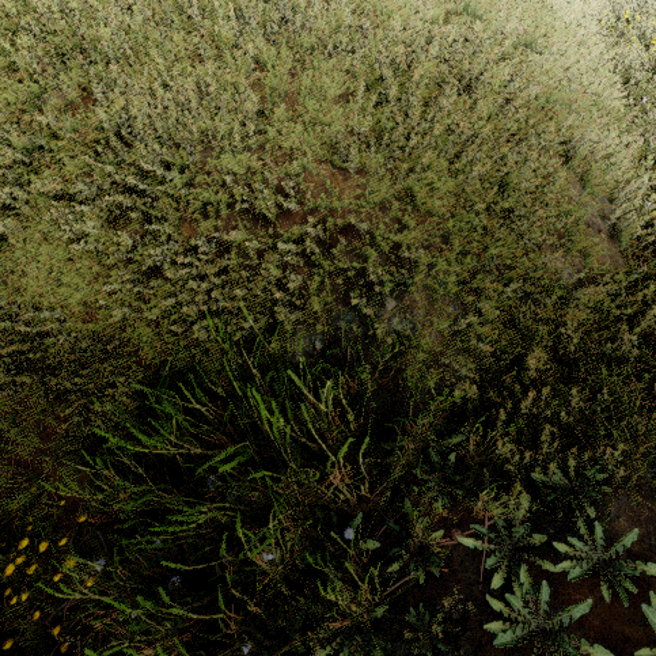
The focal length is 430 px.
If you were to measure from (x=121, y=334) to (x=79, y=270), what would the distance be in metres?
0.38

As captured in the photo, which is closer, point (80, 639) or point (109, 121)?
point (80, 639)

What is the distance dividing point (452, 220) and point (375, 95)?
693 millimetres

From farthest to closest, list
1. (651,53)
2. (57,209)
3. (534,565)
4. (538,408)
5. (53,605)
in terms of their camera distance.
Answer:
(651,53), (57,209), (53,605), (538,408), (534,565)

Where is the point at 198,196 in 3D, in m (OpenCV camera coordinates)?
(-0.61, -0.63, 2.13)

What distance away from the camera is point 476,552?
1.58 m

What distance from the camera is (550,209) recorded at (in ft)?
6.74

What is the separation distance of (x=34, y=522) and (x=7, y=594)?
35cm

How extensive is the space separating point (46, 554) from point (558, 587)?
2.22m

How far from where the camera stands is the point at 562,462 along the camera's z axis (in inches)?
67.6

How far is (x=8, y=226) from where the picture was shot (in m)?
2.33

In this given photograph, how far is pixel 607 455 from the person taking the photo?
1.57 metres

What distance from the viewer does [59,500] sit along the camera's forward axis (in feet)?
7.62

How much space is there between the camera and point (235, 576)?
1637 mm

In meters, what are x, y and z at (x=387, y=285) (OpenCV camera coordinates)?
(0.29, -0.20, 2.05)

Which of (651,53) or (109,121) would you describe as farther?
(651,53)

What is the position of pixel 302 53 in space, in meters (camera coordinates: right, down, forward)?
(-0.12, -1.33, 2.15)

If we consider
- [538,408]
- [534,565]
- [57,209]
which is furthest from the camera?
[57,209]

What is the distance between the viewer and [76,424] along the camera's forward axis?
7.60 ft

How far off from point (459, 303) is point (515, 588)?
117 centimetres

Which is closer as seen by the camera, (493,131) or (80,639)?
(80,639)

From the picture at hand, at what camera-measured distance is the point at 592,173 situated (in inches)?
95.2

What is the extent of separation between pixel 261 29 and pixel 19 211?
1519mm
